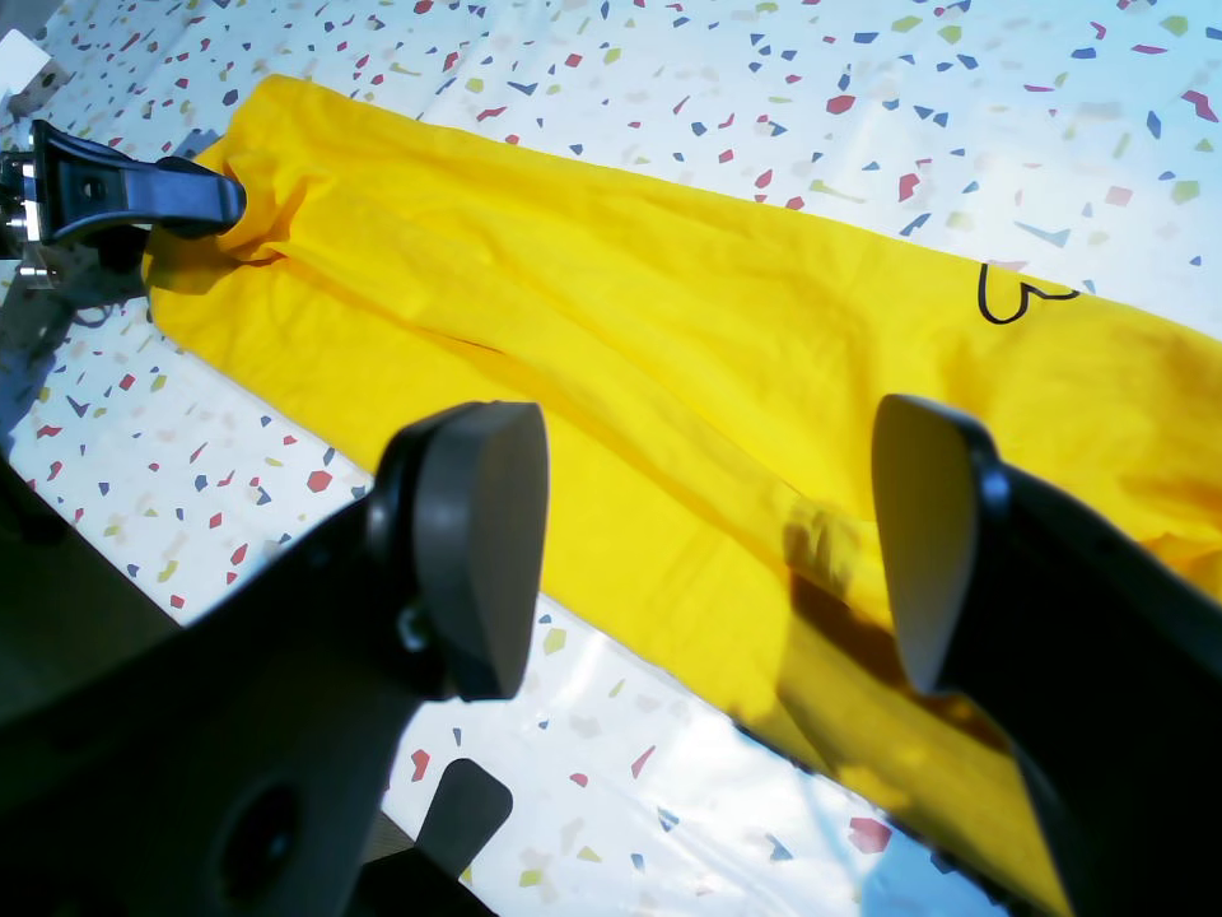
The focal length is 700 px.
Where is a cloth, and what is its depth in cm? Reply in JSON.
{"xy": [447, 269], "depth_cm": 37.4}
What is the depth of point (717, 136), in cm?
37.2
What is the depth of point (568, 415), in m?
0.328
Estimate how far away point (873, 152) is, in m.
0.345
